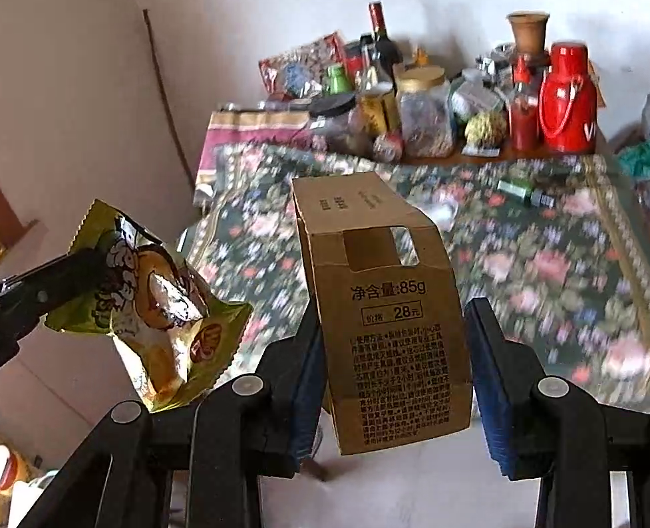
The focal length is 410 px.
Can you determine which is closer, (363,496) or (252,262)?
(252,262)

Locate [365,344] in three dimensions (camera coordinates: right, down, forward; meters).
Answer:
(0.010, 0.021, 0.103)

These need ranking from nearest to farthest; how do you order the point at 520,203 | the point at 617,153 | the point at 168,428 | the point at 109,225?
1. the point at 168,428
2. the point at 109,225
3. the point at 520,203
4. the point at 617,153

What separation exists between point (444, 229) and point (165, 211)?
3.104 ft

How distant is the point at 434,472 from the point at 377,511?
187 millimetres

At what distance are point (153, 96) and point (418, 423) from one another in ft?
4.224

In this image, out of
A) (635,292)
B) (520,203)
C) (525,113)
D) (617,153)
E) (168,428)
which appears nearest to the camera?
(168,428)

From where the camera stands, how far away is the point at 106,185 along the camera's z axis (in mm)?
1001

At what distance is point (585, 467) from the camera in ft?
0.166

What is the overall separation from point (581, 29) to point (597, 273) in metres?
0.675

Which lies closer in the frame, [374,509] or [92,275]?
[92,275]

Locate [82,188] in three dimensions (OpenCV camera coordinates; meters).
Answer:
(-0.643, -0.169, 0.929)

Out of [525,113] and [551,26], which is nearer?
[525,113]

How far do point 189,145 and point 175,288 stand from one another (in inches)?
49.15

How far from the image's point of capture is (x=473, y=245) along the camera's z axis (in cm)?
52.1

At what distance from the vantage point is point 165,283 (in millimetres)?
161

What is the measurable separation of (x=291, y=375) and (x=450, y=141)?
0.714m

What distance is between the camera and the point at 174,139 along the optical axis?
1231 millimetres

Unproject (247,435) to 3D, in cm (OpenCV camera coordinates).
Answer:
(-1.6, 3.3, 7.3)

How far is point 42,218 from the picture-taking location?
81.8 centimetres

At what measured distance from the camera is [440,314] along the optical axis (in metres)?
0.107

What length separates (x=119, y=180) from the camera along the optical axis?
1043 millimetres

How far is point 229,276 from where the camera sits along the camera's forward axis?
63.7 centimetres
